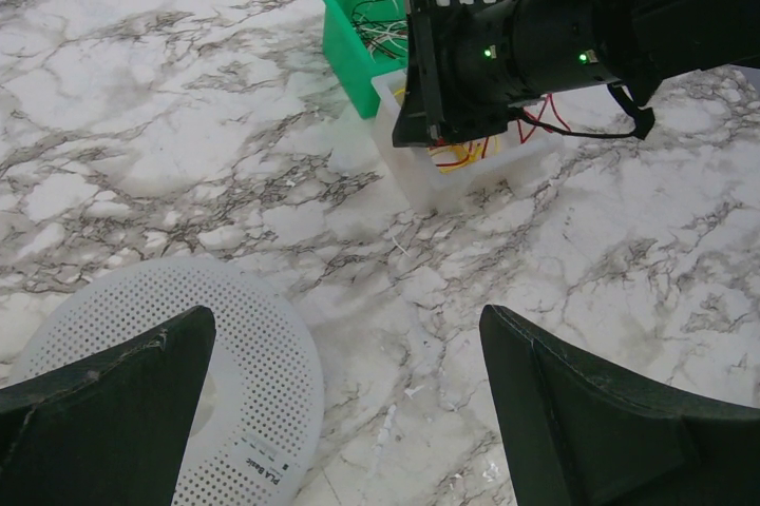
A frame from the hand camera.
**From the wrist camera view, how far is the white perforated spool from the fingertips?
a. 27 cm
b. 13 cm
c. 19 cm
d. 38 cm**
c

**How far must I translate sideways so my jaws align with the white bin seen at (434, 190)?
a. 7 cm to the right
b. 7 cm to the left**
a

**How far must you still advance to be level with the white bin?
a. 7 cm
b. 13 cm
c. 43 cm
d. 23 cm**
d

